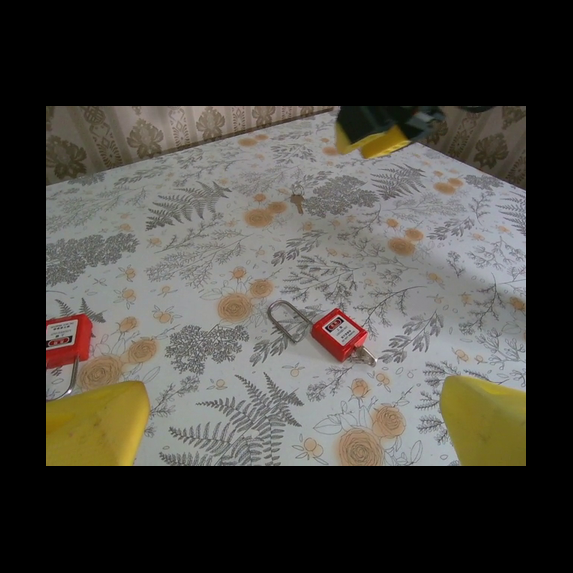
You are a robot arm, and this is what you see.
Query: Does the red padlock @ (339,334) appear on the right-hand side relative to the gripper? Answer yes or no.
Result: Yes.
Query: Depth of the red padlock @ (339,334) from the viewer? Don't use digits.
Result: Thirty centimetres.
